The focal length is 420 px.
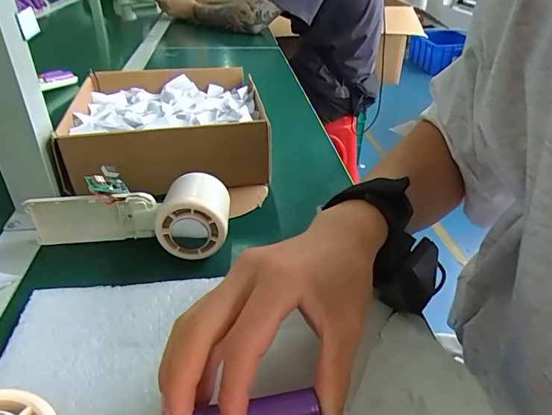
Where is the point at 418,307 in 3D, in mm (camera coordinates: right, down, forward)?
(93, 66, 274)

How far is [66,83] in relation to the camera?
735 millimetres

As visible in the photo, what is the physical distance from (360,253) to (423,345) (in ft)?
0.256

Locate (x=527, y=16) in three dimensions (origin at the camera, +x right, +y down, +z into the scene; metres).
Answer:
(0.144, -0.109, 0.240)

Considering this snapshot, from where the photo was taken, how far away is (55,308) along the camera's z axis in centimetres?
28.8

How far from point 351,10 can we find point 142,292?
1.139 meters

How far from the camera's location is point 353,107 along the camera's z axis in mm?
1403

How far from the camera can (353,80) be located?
132.0 centimetres

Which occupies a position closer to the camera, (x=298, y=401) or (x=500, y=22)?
(x=298, y=401)

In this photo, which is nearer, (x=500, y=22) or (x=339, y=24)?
(x=500, y=22)

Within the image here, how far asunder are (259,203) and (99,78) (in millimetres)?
289

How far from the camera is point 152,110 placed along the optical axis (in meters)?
0.471

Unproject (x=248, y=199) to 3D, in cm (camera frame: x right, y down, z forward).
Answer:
(-2.8, -0.8, 42.4)

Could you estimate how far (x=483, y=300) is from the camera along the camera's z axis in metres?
0.327

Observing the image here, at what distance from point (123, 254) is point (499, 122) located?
0.973ft

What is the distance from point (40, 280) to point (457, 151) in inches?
13.54

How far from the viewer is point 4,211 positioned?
52.2 centimetres

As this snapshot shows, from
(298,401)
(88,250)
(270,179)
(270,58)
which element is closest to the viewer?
(298,401)

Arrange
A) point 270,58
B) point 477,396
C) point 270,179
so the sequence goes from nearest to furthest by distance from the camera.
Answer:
1. point 477,396
2. point 270,179
3. point 270,58

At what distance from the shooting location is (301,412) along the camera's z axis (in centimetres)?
20.5

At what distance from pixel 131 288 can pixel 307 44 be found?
3.708 ft

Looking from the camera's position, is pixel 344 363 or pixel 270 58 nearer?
pixel 344 363

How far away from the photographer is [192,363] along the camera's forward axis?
193 millimetres
